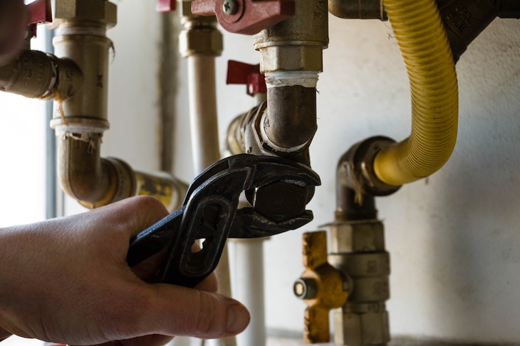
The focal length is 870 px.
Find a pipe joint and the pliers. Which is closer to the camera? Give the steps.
Pipe joint: at (364, 169), depth ≈ 62.9 cm
Pliers: at (219, 216), depth ≈ 49.6 cm
Depths: 49.6 < 62.9
Closer: pliers
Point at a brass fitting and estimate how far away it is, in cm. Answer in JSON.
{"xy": [364, 280], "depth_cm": 64.0}
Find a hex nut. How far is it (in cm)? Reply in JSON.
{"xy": [291, 58], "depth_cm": 49.3}
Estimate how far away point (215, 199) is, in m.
0.486
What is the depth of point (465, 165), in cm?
64.2
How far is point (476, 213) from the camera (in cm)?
63.5
